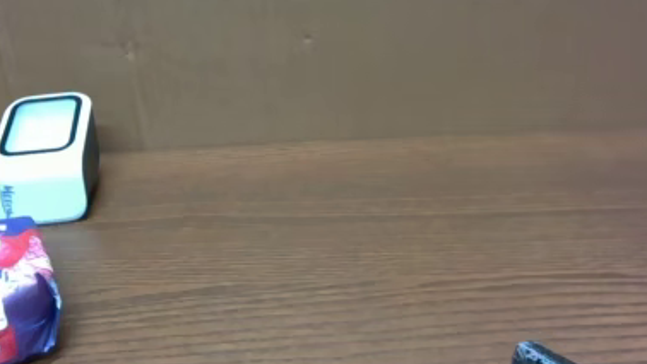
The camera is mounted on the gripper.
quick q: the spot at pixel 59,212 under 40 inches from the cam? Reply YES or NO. YES
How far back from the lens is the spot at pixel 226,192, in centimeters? Depth: 54 centimeters.
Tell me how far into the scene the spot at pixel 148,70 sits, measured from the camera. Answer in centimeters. Somewhere near 59 centimeters.
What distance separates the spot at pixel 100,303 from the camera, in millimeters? Looks like 383 millimeters.
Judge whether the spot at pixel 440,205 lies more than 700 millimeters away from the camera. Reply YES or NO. NO
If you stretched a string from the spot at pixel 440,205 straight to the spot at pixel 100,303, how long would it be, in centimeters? It comes to 30 centimeters.
